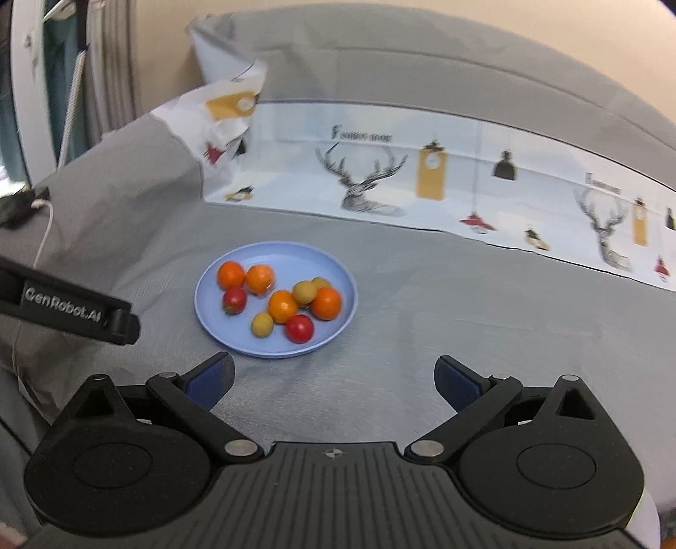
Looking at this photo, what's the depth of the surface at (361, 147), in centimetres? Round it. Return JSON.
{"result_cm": 63}

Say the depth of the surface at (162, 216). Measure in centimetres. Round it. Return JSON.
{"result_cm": 45}

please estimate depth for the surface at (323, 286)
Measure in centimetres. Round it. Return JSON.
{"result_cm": 37}

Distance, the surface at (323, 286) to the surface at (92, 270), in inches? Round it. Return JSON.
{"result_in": 12}

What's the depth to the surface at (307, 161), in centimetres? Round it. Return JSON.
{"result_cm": 66}

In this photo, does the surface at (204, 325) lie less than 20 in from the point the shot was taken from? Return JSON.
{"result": true}

